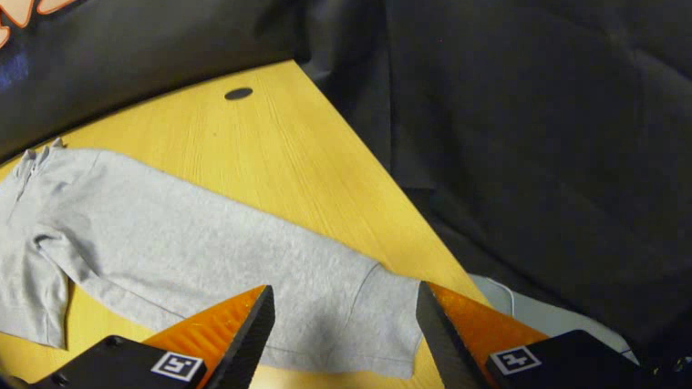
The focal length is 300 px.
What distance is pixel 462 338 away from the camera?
0.089 meters

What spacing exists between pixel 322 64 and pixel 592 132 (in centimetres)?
69.3

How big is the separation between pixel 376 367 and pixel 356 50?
2.713 feet

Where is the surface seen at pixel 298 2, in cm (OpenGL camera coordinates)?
(-11.7, 53.1, -56.5)

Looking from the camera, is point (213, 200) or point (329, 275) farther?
point (213, 200)

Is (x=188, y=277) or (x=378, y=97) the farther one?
(x=378, y=97)

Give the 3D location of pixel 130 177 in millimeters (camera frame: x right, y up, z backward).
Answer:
(-293, 19, -320)

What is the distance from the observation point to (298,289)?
227 mm

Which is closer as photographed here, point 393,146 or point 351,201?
point 351,201

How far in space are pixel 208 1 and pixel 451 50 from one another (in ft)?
1.932

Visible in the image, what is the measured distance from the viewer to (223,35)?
20.86 inches

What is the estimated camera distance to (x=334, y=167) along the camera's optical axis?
35.0 centimetres

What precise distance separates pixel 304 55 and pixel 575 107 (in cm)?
66.9

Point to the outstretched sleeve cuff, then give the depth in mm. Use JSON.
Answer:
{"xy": [351, 324], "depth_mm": 198}

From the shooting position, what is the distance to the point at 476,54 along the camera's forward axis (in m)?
0.546

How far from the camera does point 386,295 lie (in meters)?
0.214

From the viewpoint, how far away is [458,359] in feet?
0.267

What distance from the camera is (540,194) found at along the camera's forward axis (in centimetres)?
58.2

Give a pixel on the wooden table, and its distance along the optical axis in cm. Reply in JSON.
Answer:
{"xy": [269, 142], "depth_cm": 39.4}
